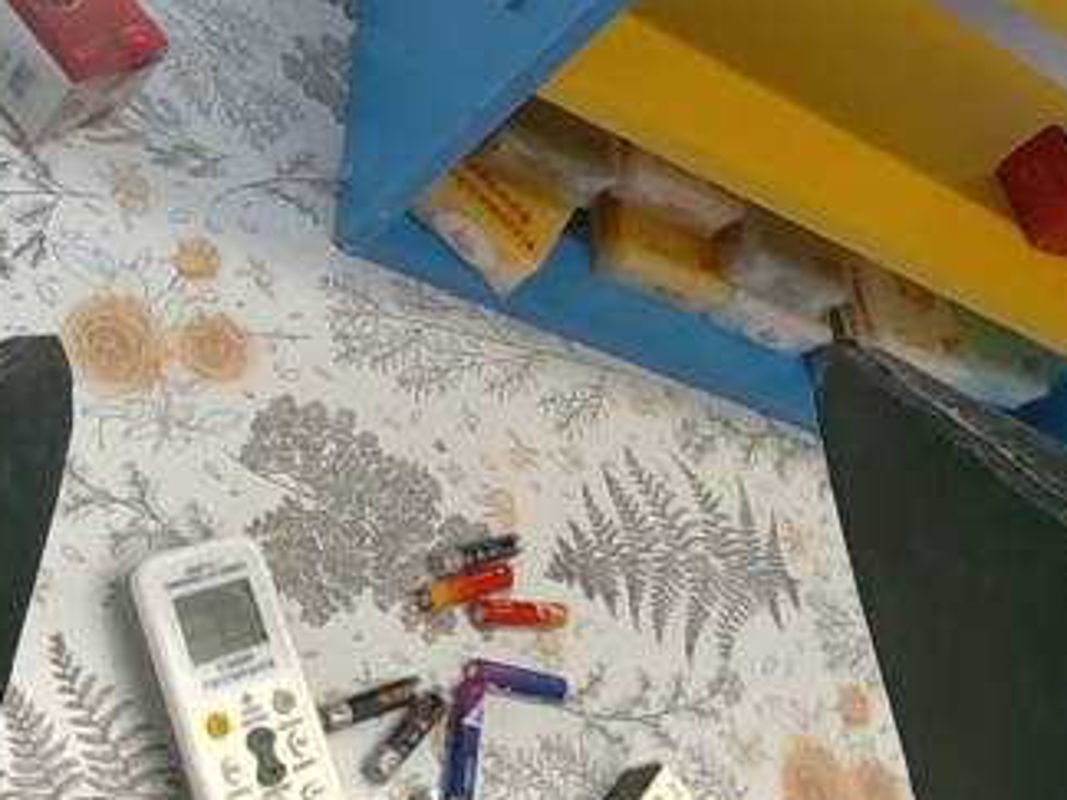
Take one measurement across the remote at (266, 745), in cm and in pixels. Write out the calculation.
True size ≈ 4.5 cm
Opposite edges: (187, 772), (318, 728)
Size in pixels = √((318 − 187)² + (772 − 728)²) = 138 px
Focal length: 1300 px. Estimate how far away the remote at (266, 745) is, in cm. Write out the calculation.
Distance from the camera = focal length × true size / size in pixels = 1300 × 4.5 / 138 = 42.4 cm
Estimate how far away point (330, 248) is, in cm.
56.4
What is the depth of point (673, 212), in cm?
63.8
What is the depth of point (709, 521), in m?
0.617
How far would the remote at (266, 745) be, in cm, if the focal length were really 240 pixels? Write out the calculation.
Distance from the camera = focal length × true size / size in pixels = 240 × 4.5 / 138 = 7.8 cm
